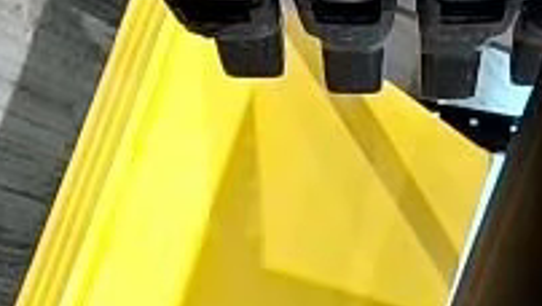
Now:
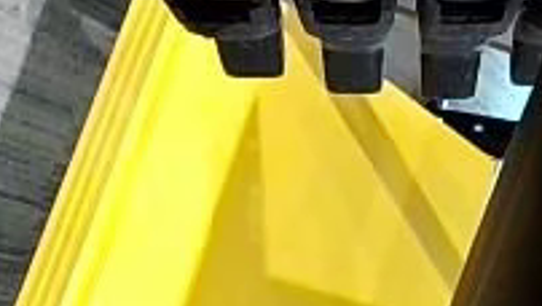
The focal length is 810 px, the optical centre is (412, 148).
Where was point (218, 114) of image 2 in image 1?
[217, 113]
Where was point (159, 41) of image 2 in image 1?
[157, 40]
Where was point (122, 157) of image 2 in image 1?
[121, 154]
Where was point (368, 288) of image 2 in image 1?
[365, 280]
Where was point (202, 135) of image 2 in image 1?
[200, 133]
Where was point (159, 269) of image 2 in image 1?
[159, 263]
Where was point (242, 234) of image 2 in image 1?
[240, 229]
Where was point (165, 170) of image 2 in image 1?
[163, 166]
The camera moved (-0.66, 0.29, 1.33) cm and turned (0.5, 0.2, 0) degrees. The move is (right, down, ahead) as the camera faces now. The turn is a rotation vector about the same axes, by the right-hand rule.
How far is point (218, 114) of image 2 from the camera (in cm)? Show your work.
Same point in image 1: (217, 113)
Lens distortion: small
Corrected for the turn = (217, 113) rotated by (-0.5, -0.2, 0) degrees = (214, 120)
Parallax in y = 120 − 114 = 6 px, too small to triangulate
Estimated depth ≈ 52.4 cm
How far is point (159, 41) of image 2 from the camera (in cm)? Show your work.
Same point in image 1: (157, 40)
Lens distortion: small
Corrected for the turn = (157, 40) rotated by (-0.5, -0.2, 0) degrees = (154, 47)
Parallax in y = 47 − 41 = 6 px, too small to triangulate
Estimated depth ≈ 48.7 cm
